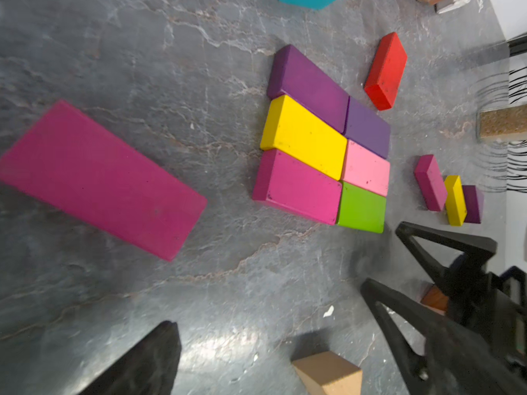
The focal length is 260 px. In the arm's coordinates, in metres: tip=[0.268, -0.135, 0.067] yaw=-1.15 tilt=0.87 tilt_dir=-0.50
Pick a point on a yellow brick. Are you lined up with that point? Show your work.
Yellow brick: pixel (294, 133)
Where the gripper would land if lowered vertically: (223, 287)
Gap right in the picture ~ 0.038 m
Gap up in the picture ~ 0.080 m
Picture right, in the arm's axes = (cos(yaw), sin(yaw)) = (cos(-1.15), sin(-1.15)) = (0.408, -0.913)
Picture up, in the arm's axes = (-sin(yaw), cos(yaw)) = (0.913, 0.408)
Move = gap right * picture right + gap up * picture up = 0.038 * (0.408, -0.913) + 0.080 * (0.913, 0.408) = (0.089, -0.002) m
Target = tip + move = (0.268, -0.135) + (0.089, -0.002) = (0.357, -0.137) m
Distance to move = sqrt(0.089**2 + (-0.002)**2) = 0.089 m
Lined up (within 0.02 m)? 0.089 >= 0.02, so no
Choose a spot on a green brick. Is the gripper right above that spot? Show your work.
Green brick: pixel (362, 204)
Where the gripper would land if lowered vertically: (223, 287)
Gap right in the picture ~ 0.106 m
Gap up in the picture ~ 0.037 m
Picture right, in the arm's axes = (cos(yaw), sin(yaw)) = (cos(-1.15), sin(-1.15)) = (0.408, -0.913)
Picture up, in the arm's axes = (-sin(yaw), cos(yaw)) = (0.913, 0.408)
Move = gap right * picture right + gap up * picture up = 0.106 * (0.408, -0.913) + 0.037 * (0.913, 0.408) = (0.077, -0.082) m
Target = tip + move = (0.268, -0.135) + (0.077, -0.082) = (0.345, -0.217) m
Distance to move = sqrt(0.077**2 + (-0.082)**2) = 0.112 m
Lined up (within 0.02 m)? 0.112 >= 0.02, so no
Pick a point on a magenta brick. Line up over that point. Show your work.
Magenta brick: pixel (427, 172)
Where the gripper would land if lowered vertically: (223, 287)
Gap right in the picture ~ 0.228 m
Gap up in the picture ~ 0.063 m
Picture right, in the arm's axes = (cos(yaw), sin(yaw)) = (cos(-1.15), sin(-1.15)) = (0.408, -0.913)
Picture up, in the arm's axes = (-sin(yaw), cos(yaw)) = (0.913, 0.408)
Move = gap right * picture right + gap up * picture up = 0.228 * (0.408, -0.913) + 0.063 * (0.913, 0.408) = (0.151, -0.182) m
Target = tip + move = (0.268, -0.135) + (0.151, -0.182) = (0.419, -0.317) m
Distance to move = sqrt(0.151**2 + (-0.182)**2) = 0.236 m
Lined up already (within 0.02 m)? 0.236 >= 0.02, so no
